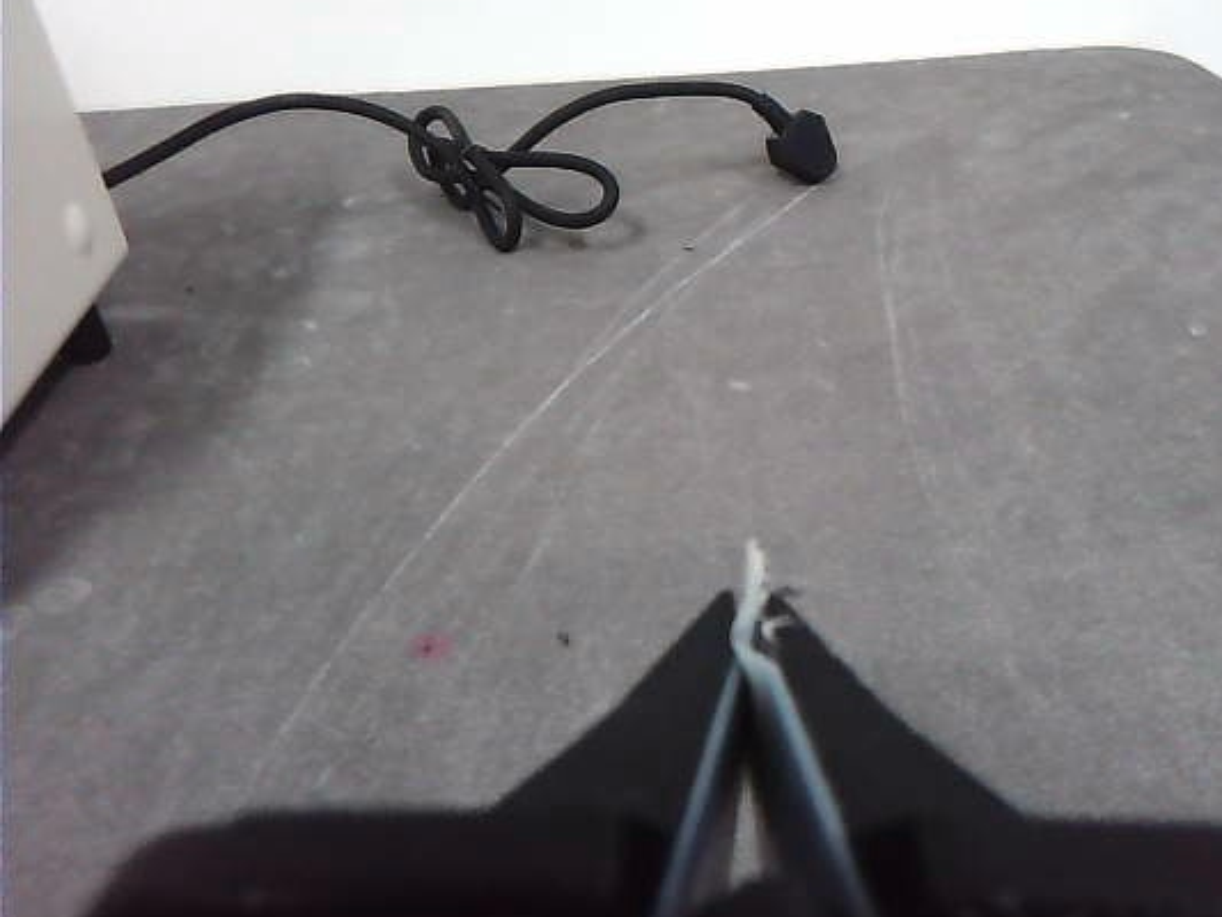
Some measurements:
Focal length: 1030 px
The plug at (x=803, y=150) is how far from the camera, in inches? 21.6
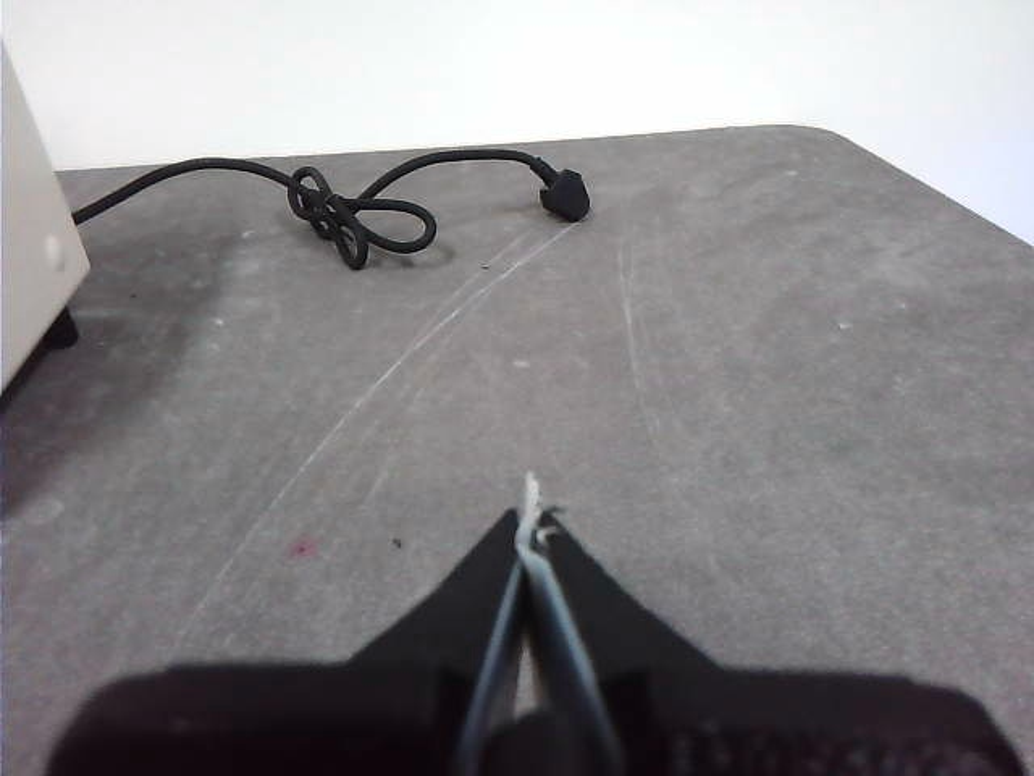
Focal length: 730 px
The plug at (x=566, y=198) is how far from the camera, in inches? 21.6
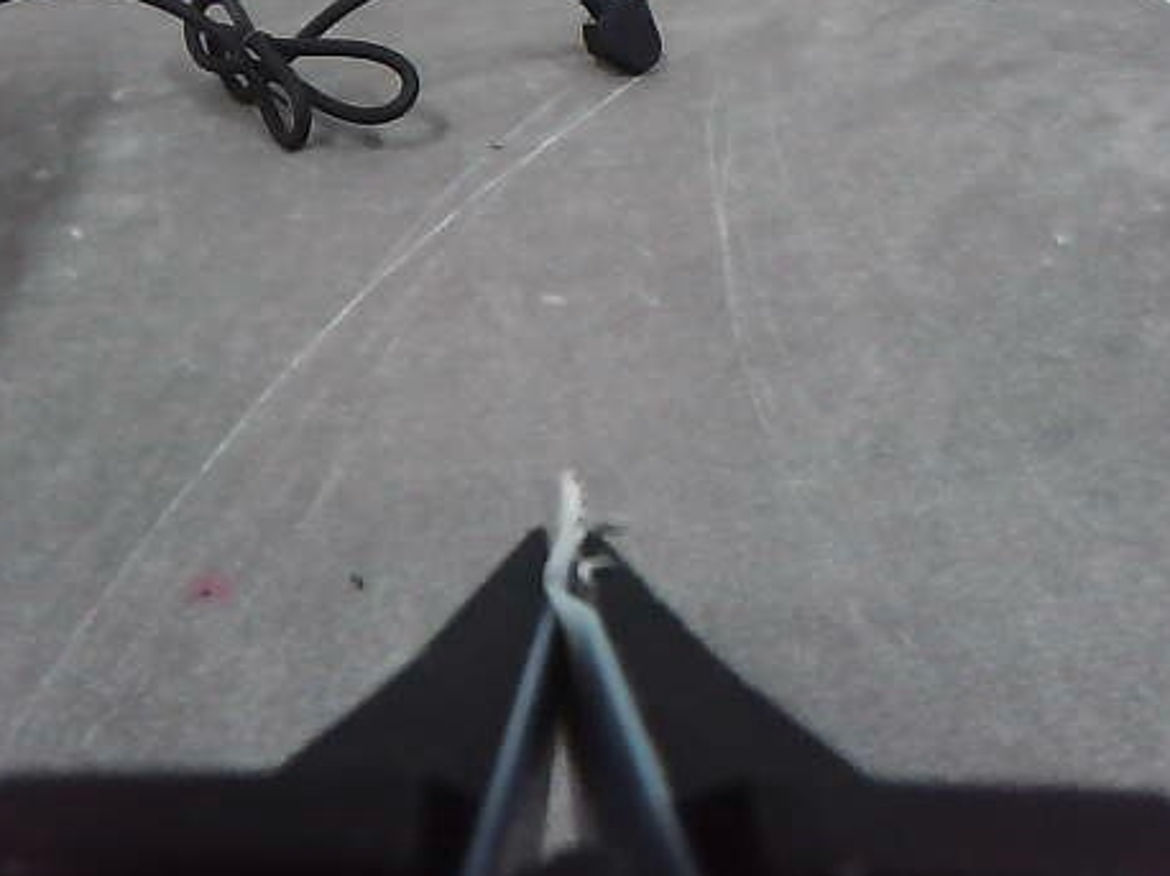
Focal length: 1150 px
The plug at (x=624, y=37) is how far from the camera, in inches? 21.6
